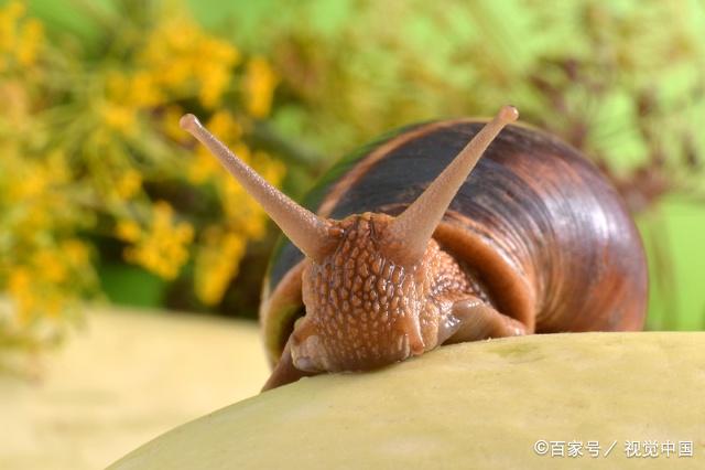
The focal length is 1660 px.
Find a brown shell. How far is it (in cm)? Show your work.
Pixel: (495, 228)
Edges: (306, 205), (640, 245)
Apparent size = sqrt((640 - 306)^2 + (245 - 205)^2) = 336 px
Real size ≈ 3.3 cm
Depth = focal length * real size / apparent size = 1660 * 3.3 / 336 = 16.3 cm
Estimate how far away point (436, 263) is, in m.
0.154
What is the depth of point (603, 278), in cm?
16.7
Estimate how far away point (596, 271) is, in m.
0.166
